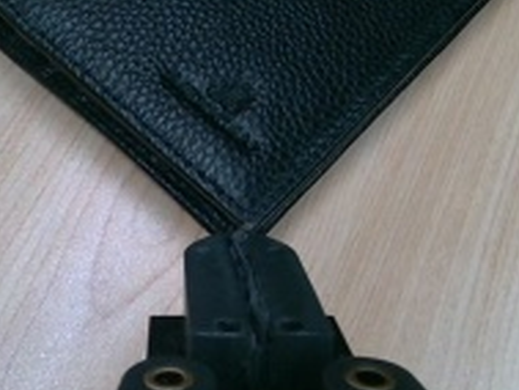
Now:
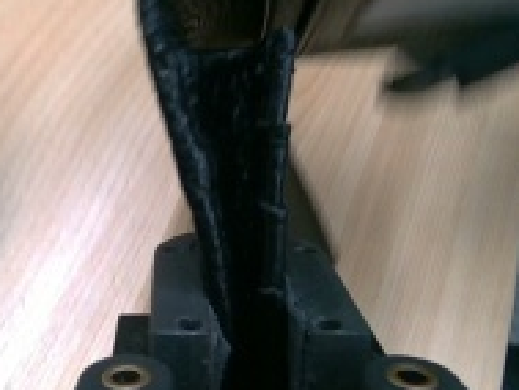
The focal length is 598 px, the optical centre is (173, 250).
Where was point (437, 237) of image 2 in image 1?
out of view
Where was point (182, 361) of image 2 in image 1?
on the gripper
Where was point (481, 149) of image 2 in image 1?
out of view
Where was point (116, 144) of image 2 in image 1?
out of view
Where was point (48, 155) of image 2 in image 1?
out of view
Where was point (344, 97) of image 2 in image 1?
out of view
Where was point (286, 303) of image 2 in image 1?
on the gripper
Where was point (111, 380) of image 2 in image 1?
on the gripper
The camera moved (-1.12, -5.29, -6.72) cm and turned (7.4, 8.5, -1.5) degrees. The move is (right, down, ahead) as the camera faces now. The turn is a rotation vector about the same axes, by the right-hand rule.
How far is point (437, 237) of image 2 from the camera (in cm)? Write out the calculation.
Same point in image 1: out of view, so can't triangulate
Estimated depth ≈ 28.4 cm
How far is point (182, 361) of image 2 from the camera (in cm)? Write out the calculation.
Same point in image 1: it moves with the camera, so can't triangulate
Estimated depth ≈ 7.8 cm
